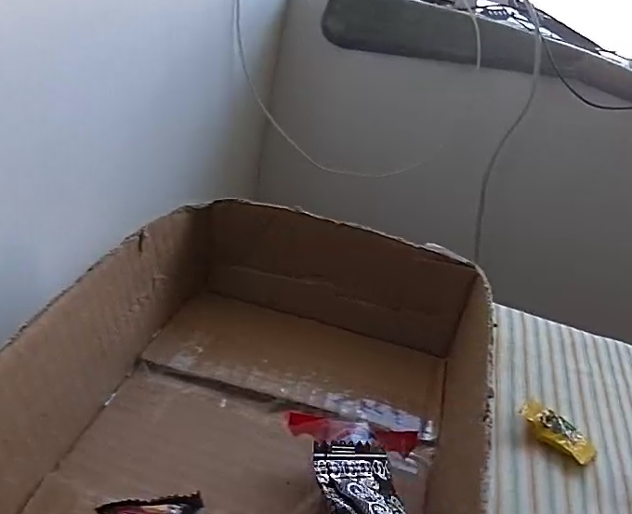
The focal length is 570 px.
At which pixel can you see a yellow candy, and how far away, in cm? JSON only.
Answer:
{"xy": [559, 432], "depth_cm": 26.9}

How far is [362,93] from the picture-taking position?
696mm

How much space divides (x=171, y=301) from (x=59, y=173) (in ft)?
0.368

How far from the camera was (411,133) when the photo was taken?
70.0 centimetres

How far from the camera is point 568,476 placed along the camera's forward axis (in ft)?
0.829

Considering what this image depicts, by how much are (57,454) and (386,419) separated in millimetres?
153

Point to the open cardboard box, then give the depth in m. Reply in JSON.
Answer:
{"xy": [480, 377], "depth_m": 0.221}

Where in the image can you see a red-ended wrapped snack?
(350,428)

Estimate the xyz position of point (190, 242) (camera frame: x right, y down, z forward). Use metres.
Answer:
(-0.071, -0.010, 0.321)

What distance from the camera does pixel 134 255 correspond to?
27.4 cm

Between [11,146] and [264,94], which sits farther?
[264,94]

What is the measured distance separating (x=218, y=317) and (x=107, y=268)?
8.5cm

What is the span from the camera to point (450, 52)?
0.651 metres

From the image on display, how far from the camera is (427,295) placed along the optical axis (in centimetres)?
31.1

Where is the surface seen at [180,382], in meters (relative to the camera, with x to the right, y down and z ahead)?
(-0.067, 0.059, 0.270)

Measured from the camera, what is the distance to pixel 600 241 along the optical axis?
0.688 meters

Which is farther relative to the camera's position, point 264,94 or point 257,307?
point 264,94

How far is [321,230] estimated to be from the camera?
31.9cm

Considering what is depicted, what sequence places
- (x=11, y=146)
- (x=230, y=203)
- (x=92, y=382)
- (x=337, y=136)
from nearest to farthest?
(x=92, y=382) < (x=11, y=146) < (x=230, y=203) < (x=337, y=136)

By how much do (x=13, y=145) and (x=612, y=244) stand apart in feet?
2.244
